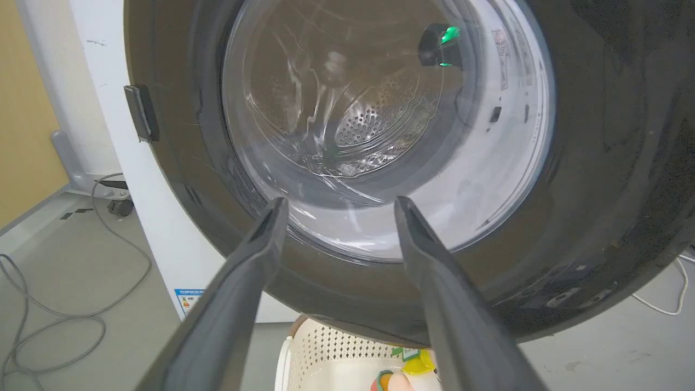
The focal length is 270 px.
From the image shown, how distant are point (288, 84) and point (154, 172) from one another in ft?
0.698

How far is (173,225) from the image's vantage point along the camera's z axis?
0.402m

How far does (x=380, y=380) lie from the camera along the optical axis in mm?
450

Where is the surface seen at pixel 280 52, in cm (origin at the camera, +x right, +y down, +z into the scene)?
(-8.2, -17.4, 31.9)

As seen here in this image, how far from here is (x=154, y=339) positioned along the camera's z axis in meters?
0.537

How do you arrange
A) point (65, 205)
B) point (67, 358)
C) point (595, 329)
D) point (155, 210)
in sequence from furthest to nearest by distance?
point (65, 205), point (595, 329), point (67, 358), point (155, 210)

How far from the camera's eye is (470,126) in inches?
14.49

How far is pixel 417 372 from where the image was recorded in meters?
0.416

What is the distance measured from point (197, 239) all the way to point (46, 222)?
78.9 cm

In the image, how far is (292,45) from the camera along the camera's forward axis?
31.9cm

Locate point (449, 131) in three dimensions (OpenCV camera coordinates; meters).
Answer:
(0.146, -0.091, 0.382)

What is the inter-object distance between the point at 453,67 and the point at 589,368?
70.5 cm

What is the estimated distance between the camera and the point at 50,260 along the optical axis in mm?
672

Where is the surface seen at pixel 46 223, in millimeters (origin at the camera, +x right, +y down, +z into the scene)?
(-936, 88, 777)

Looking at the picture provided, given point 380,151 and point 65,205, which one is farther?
point 65,205

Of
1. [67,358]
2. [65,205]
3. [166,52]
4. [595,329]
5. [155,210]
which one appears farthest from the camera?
[65,205]

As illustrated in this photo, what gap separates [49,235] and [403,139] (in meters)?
1.053

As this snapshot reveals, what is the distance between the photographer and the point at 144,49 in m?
0.246

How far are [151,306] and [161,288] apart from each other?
5.1 centimetres

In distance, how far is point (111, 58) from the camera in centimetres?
27.1

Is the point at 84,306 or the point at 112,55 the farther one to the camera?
the point at 84,306

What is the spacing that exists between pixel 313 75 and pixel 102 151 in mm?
920

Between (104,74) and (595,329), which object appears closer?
(104,74)
